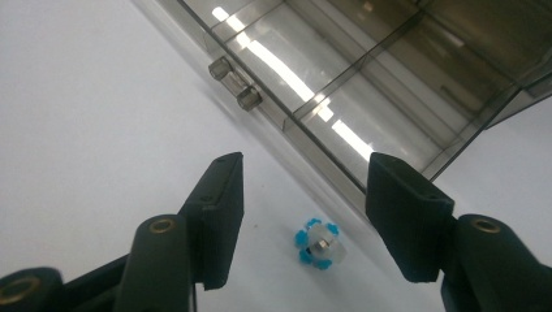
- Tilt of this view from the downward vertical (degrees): 18
